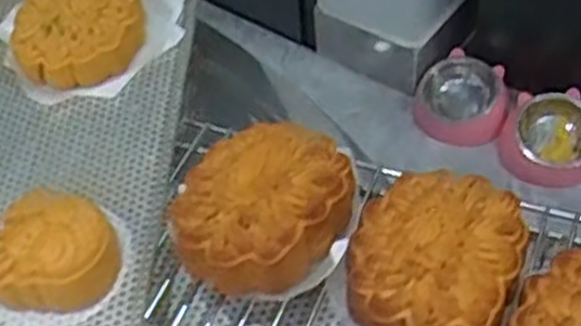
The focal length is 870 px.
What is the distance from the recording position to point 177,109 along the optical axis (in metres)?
0.502

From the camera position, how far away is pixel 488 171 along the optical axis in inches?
55.83

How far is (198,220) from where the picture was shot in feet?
1.316

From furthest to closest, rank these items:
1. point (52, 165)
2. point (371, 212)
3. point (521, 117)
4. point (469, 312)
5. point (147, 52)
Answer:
point (521, 117), point (147, 52), point (52, 165), point (371, 212), point (469, 312)

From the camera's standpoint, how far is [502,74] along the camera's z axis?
1428 millimetres

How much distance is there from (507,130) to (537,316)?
101.8 cm

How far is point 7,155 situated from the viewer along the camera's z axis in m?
0.480

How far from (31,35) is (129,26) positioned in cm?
5.7

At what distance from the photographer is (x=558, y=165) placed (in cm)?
133.2

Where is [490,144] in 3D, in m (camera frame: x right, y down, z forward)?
(0.315, -0.029, 1.367)

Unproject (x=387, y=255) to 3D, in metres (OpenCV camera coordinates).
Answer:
(0.042, 0.040, 0.374)

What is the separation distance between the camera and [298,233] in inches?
15.58

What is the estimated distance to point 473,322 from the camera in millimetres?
356

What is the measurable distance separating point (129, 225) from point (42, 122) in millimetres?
90

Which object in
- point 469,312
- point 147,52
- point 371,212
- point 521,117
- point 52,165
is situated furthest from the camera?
point 521,117

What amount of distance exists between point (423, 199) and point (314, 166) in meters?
0.054

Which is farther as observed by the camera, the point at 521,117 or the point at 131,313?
the point at 521,117

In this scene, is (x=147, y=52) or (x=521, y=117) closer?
(x=147, y=52)

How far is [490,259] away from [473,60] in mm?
1086

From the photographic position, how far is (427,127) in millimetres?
1375

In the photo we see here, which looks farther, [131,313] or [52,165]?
[52,165]

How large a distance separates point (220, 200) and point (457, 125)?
102.1 centimetres

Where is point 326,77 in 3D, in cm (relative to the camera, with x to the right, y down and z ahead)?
(6.3, -14.9, 150.8)
